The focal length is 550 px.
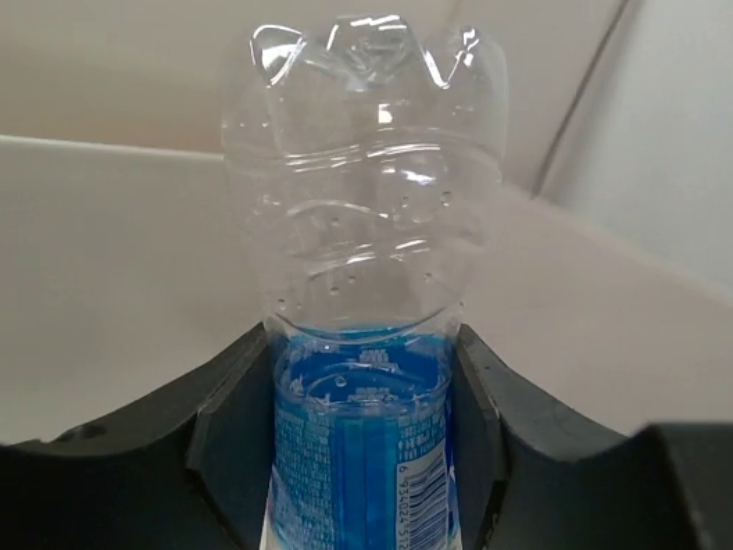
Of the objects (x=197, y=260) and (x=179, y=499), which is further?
(x=197, y=260)

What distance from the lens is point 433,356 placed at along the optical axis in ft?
0.396

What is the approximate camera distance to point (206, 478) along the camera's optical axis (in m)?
0.083

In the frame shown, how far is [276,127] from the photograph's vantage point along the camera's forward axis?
173 mm

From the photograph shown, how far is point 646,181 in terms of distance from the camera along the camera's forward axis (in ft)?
3.409

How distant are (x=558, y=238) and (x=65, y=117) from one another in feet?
1.962

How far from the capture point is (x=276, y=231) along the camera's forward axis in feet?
0.563

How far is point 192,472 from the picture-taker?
7.8cm

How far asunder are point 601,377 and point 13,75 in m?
0.753

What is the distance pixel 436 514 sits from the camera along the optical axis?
0.124 m

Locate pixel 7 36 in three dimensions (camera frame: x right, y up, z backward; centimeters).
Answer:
(-35.8, 23.8, -55.0)

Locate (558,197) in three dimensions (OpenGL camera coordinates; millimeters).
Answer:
(423, 169, -1182)

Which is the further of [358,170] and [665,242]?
[665,242]

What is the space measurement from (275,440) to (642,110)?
1.130 m

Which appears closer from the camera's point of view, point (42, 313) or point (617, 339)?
point (42, 313)

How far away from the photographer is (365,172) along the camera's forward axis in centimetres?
18.3

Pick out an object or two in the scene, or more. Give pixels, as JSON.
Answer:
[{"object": "clear plastic bottle", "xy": [363, 197]}]

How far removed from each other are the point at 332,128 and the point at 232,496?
0.394ft
